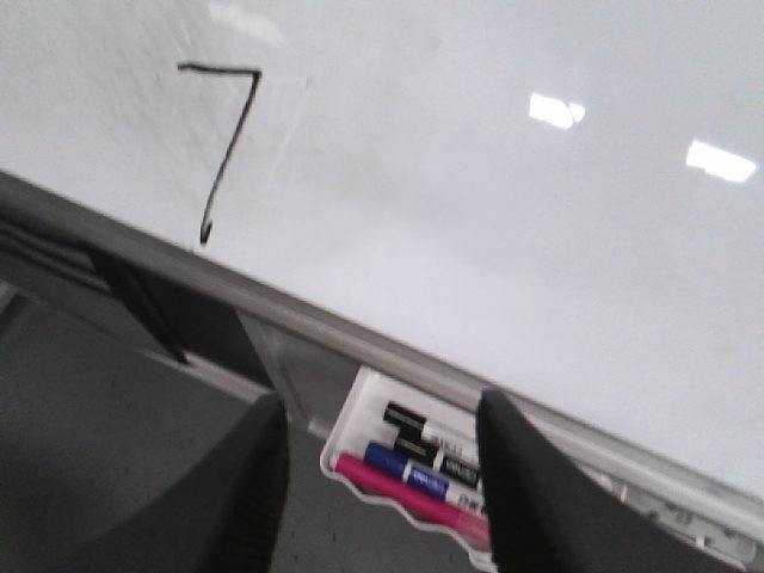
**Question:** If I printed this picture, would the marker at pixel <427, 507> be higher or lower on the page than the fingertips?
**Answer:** Lower.

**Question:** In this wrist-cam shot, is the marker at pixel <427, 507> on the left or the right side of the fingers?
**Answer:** Right.

